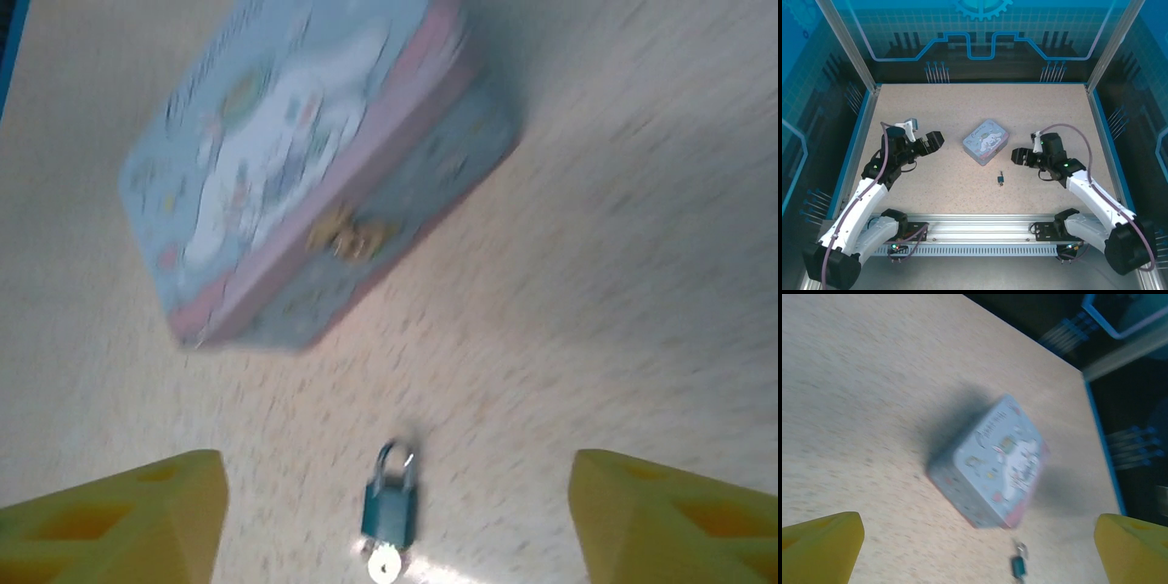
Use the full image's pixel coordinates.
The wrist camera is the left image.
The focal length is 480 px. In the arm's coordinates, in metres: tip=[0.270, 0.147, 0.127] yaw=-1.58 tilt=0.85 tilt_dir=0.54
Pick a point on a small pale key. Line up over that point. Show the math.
Small pale key: pixel (386, 566)
Where the gripper would land: (546, 439)
Error right in the image ≈ -0.076 m
Error up in the image ≈ -0.058 m
Image right, in the arm's axes = (cos(yaw), sin(yaw)) = (cos(-1.58), sin(-1.58)) = (-0.009, -1.000)
Image up, in the arm's axes = (-sin(yaw), cos(yaw)) = (1.000, -0.009)
Move = error right × image right + error up × image up = -0.076 × (-0.009, -1.000) + (-0.058) × (1.000, -0.009) = (-0.057, 0.077) m
New position = tip + move = (0.270, 0.147) + (-0.057, 0.077) = (0.213, 0.224) m
Distance to move = √((-0.057)² + 0.077²) = 0.096 m
Lined up to begin with (within 0.02 m)? 0.096 ≥ 0.02, so no
